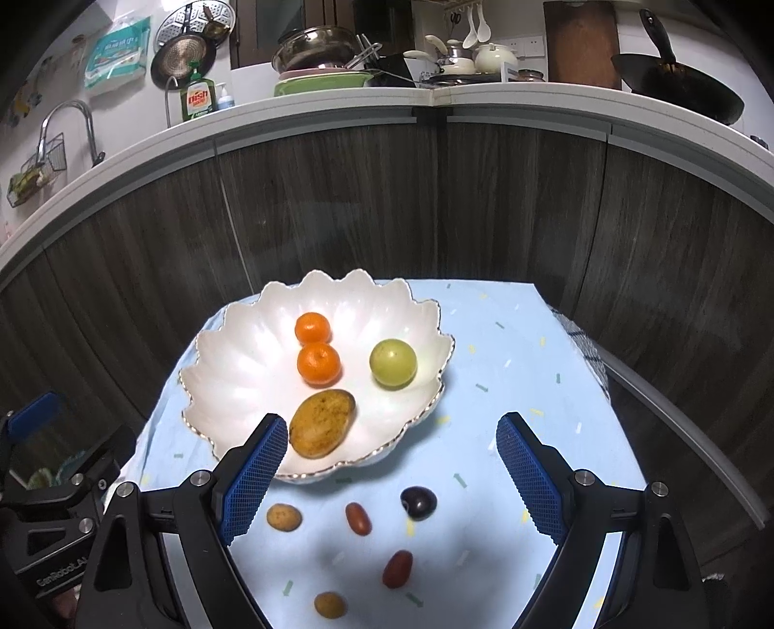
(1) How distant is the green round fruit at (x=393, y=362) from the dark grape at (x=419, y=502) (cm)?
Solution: 13 cm
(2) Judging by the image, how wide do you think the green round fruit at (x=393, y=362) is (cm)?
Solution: 5 cm
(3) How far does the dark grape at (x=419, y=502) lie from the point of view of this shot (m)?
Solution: 0.20 m
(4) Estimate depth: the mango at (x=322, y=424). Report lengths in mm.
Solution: 242 mm
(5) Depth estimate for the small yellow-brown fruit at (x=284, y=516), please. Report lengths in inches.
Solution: 8 in
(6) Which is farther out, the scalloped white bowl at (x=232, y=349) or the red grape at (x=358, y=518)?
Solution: The scalloped white bowl
